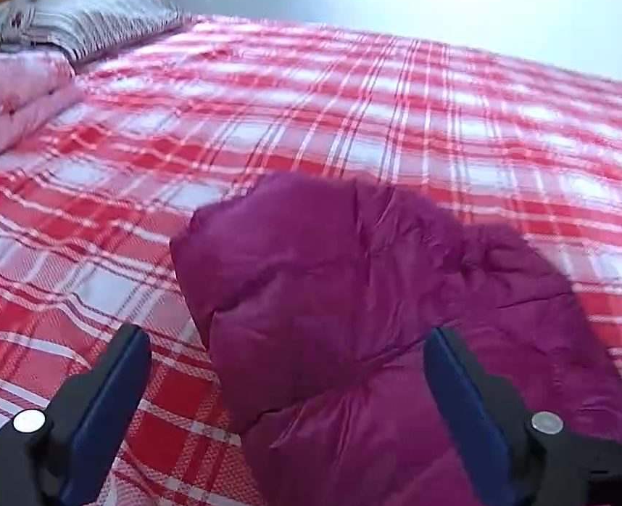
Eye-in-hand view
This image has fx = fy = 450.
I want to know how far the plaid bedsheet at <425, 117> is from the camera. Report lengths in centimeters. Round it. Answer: approximately 71 cm
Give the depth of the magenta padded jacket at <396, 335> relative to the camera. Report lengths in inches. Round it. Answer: approximately 9 in
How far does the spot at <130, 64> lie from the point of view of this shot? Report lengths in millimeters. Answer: approximately 867 mm
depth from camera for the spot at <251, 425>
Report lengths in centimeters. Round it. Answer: approximately 20 cm
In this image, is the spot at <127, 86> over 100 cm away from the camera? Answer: no
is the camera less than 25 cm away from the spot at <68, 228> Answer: no
